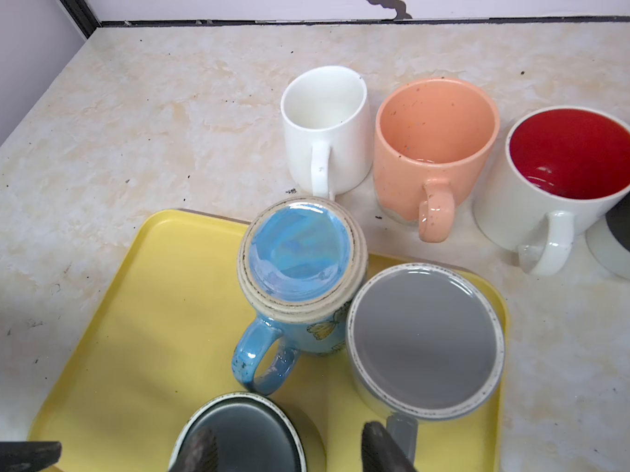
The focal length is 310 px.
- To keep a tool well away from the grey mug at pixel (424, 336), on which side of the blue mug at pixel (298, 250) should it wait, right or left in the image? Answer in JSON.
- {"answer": "left"}
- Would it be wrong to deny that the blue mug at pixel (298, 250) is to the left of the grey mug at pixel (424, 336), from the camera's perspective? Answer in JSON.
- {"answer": "yes"}
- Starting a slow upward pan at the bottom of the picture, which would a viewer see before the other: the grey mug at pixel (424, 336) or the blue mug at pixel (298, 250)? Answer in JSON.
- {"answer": "the grey mug"}
